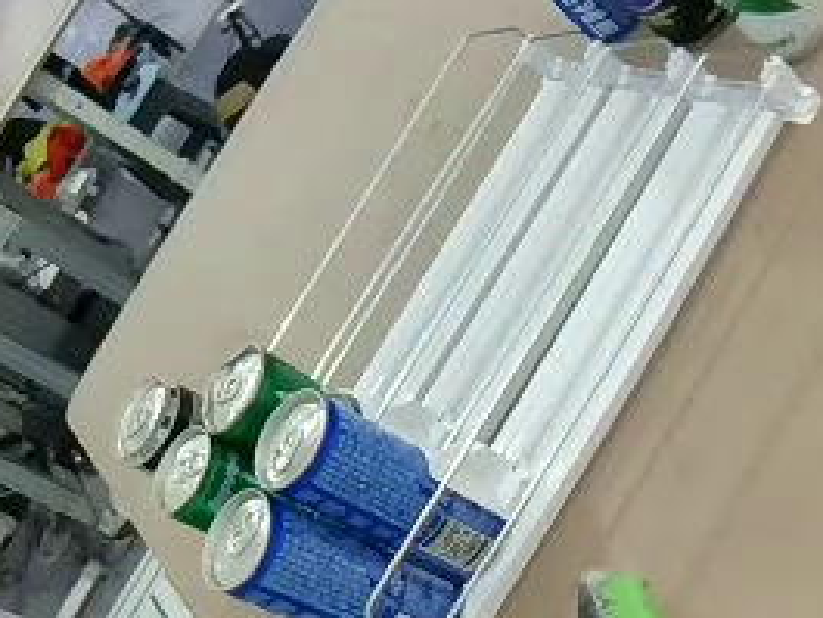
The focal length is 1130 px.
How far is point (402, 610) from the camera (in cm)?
55.5
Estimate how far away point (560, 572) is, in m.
0.55
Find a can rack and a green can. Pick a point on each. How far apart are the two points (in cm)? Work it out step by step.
Can rack: at (507, 361), depth ≈ 65.3 cm
Green can: at (203, 476), depth ≈ 58.2 cm
Difference in the image plane ≈ 17.8 cm
Depth difference = 65.3 − 58.2 = 7.1 cm
Distance = √(difference in the image plane² + depth difference²) = √(17.8² + 7.1²) = 19.2 cm
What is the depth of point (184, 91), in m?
3.42
